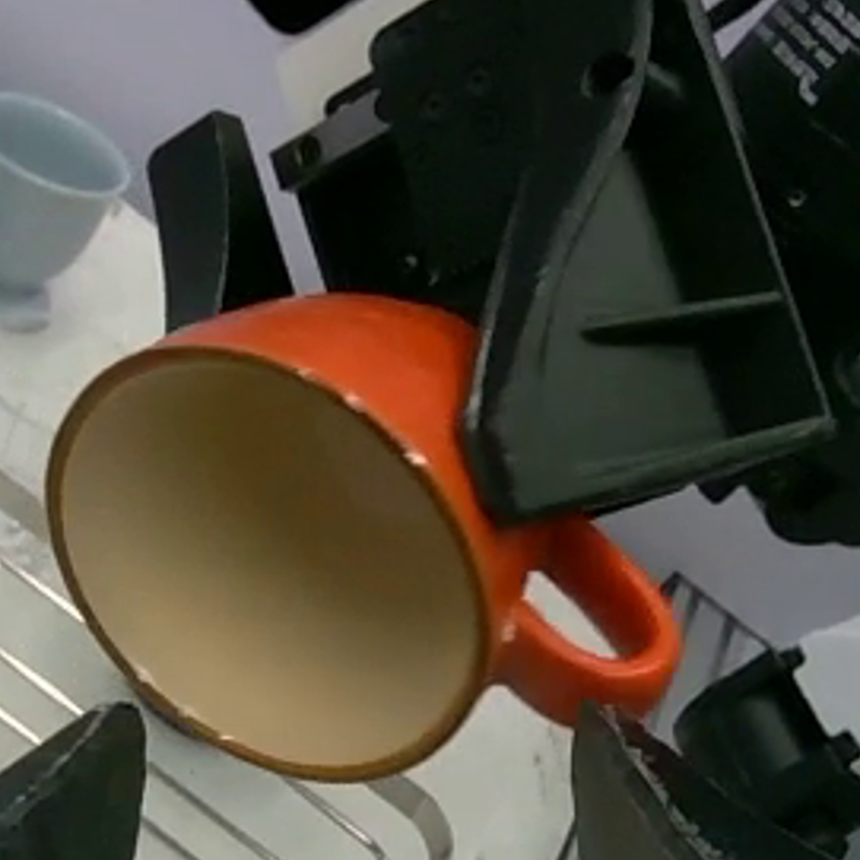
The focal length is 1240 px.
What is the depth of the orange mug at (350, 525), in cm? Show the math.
Real size ≈ 6.3 cm
Edges: (296, 300), (408, 762)
Apparent size = √((408 − 296)² + (762 − 300)²) = 475 px
Distance from the camera = focal length × real size / apparent size = 1240 × 6.3 / 475 = 16.4 cm
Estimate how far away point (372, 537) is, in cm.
15.6
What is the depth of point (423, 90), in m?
0.23
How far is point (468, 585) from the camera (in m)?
0.15
